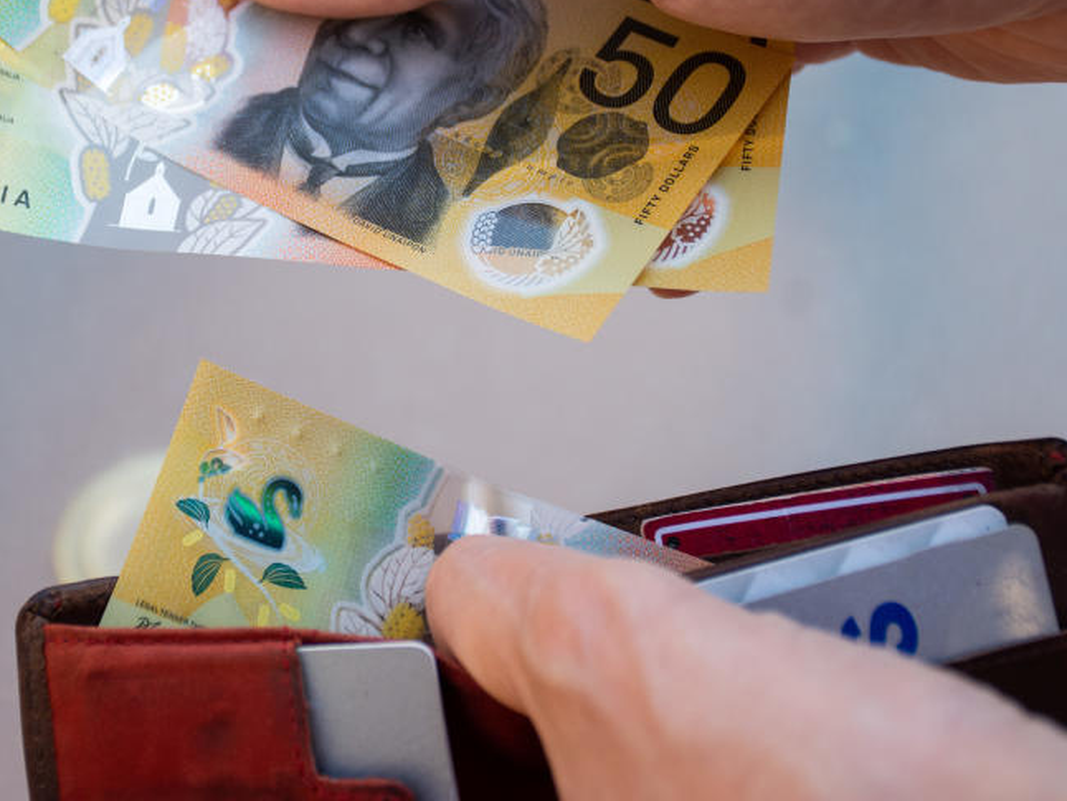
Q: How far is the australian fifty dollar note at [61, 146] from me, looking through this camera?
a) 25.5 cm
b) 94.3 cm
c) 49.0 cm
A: a)
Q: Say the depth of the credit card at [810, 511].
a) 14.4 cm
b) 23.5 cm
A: b)
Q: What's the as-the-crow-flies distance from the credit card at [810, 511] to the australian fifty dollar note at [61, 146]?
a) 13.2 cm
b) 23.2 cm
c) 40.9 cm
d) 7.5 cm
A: a)
